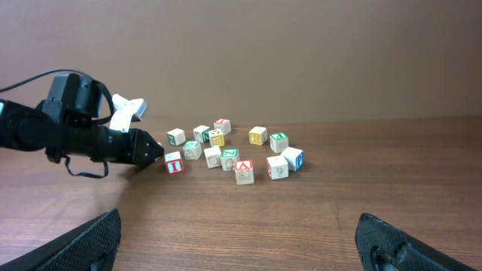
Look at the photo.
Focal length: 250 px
How should the gripper move laterally to back off from the stray cube located at 294,154: to the right or to the left?
=> left
the move from the stray cube located at 294,154 to the green-faced cube located at 230,156 in camera left/right, up/down, forward/back? Give it in centimetres. Positive means left and up and forward.
=> (11.5, -0.6, 2.1)
Which way — left or right — should the gripper slide to avoid the plain whitish cube located at 279,170?
=> left
